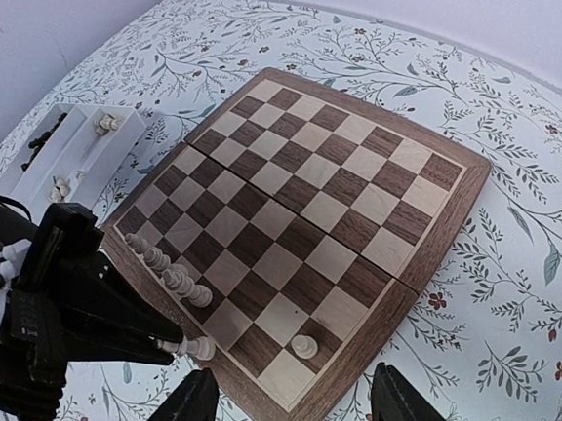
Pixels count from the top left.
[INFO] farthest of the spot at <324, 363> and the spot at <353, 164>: spot at <353, 164>
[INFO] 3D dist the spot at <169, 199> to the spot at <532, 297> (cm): 34.2
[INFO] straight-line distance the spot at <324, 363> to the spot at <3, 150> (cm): 79.5
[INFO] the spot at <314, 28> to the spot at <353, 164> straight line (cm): 30.1
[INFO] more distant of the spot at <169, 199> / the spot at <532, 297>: spot at <169, 199>
